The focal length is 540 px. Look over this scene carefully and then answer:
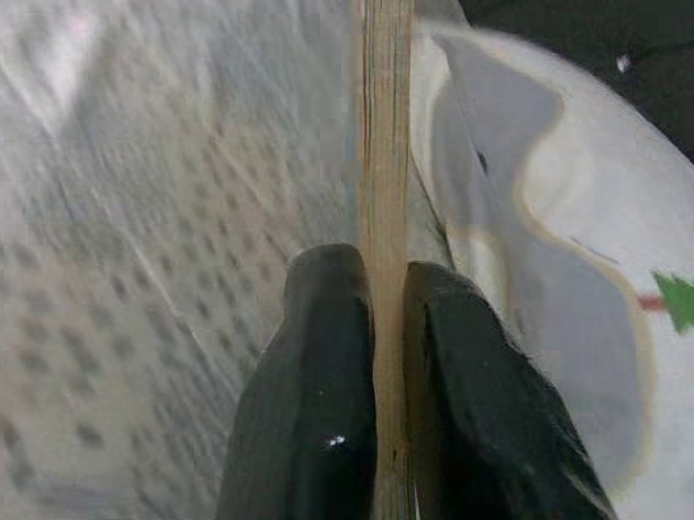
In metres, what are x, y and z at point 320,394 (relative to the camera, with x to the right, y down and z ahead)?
(-0.003, 0.015, 0.060)

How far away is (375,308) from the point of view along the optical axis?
0.096m

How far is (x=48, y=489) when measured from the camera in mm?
168

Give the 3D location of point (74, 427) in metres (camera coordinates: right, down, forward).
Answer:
(-0.091, 0.056, 0.182)

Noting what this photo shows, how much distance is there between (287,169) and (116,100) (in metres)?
0.116

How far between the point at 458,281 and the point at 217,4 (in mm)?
410

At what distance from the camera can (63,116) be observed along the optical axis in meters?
0.251

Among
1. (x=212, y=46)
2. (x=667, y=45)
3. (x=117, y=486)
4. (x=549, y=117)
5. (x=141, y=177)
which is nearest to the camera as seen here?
(x=117, y=486)

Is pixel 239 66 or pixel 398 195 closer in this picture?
pixel 398 195

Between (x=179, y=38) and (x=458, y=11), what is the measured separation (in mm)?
844

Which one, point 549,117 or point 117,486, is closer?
point 117,486

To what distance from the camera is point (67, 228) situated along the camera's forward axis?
0.724 ft

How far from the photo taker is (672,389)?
11.72 inches

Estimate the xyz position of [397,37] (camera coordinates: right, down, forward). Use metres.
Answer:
(0.010, -0.042, 0.101)

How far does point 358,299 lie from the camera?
76 millimetres

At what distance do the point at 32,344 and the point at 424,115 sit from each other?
416mm

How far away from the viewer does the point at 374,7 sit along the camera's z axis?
104 mm

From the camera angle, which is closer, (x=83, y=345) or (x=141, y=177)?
(x=83, y=345)

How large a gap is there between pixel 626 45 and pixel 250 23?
56.2cm

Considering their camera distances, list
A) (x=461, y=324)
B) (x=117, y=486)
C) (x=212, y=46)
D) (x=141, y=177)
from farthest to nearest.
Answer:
1. (x=212, y=46)
2. (x=141, y=177)
3. (x=117, y=486)
4. (x=461, y=324)

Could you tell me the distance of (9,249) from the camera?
7.85 inches

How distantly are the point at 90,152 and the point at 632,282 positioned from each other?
1.043 ft

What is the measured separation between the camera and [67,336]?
19.7cm
